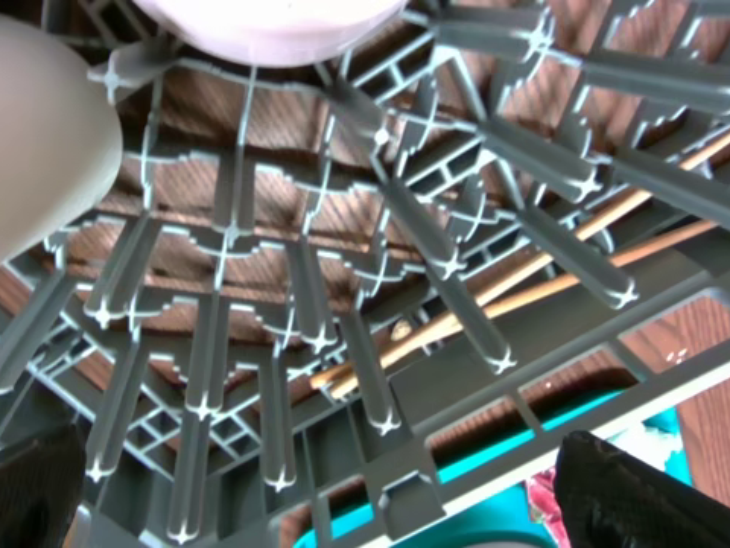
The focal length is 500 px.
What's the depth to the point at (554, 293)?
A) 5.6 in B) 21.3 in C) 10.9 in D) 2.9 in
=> C) 10.9 in
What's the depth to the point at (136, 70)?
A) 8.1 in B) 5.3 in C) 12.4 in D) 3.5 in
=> B) 5.3 in
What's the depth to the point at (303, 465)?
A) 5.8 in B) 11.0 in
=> B) 11.0 in
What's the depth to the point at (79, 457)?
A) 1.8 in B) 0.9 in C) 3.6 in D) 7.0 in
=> C) 3.6 in
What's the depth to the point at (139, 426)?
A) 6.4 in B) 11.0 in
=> B) 11.0 in
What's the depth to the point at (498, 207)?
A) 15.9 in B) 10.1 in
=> B) 10.1 in
